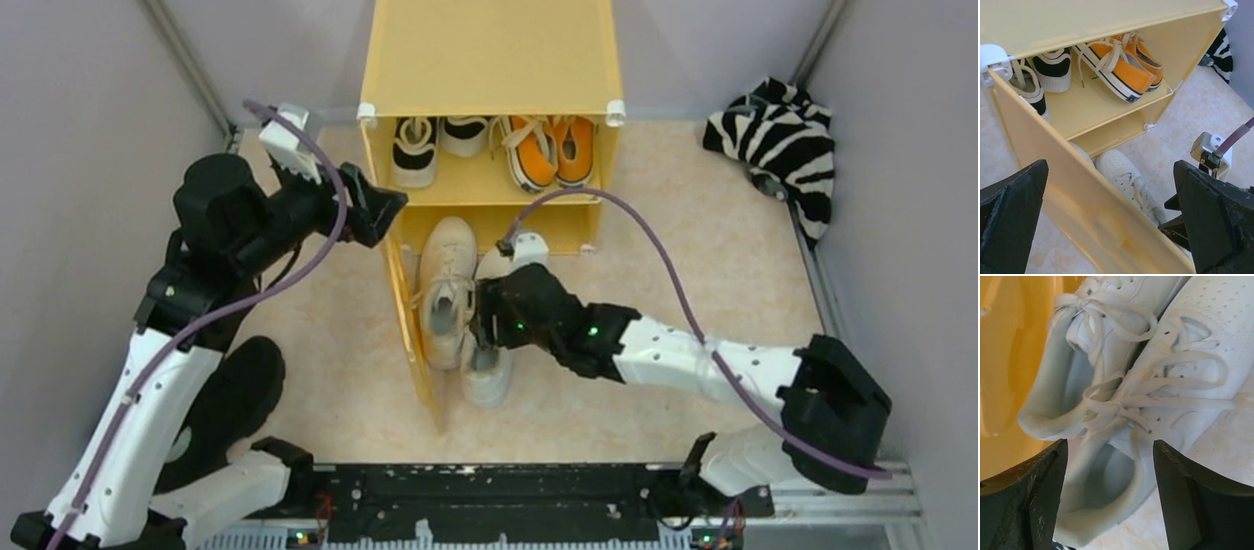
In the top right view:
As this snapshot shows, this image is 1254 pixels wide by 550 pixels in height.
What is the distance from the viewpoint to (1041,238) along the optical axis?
440 mm

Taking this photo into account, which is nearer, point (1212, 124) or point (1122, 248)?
point (1122, 248)

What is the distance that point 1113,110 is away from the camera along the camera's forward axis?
438mm

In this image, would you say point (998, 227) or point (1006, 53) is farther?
point (1006, 53)

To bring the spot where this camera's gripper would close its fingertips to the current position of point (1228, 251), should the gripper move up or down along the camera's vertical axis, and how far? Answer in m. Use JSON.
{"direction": "down", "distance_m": 0.021}

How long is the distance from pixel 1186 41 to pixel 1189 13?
0.139 metres

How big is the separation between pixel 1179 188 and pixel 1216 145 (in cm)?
17.3

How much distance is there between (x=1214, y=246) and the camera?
9.0cm

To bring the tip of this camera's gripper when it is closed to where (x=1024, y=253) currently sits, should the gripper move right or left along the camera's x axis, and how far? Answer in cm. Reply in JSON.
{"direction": "left", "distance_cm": 4.4}

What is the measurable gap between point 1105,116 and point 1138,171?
15.5 cm

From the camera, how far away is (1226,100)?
758mm

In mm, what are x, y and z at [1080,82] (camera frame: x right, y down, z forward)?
(-76, -112, 456)

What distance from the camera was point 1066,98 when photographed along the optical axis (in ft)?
1.405

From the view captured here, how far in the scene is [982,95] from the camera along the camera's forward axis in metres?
0.564

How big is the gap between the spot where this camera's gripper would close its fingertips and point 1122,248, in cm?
9.4

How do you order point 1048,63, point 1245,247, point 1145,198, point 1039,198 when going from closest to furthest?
point 1245,247, point 1039,198, point 1048,63, point 1145,198

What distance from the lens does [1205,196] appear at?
98 mm

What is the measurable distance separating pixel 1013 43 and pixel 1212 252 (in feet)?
0.690

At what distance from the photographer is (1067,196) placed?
0.242 m

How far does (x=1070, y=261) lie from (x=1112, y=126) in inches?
12.98

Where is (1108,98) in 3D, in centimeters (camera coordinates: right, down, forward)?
(-1.7, -7.8, 45.1)

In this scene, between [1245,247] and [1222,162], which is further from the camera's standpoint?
[1222,162]

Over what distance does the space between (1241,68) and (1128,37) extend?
55.3cm

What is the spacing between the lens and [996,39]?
191mm

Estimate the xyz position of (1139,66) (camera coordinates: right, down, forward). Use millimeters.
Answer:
(44, -136, 432)

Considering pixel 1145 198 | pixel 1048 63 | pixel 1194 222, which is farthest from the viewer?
pixel 1145 198

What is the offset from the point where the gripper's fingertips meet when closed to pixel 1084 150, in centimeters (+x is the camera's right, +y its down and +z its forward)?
(-7.5, 1.3, 39.1)
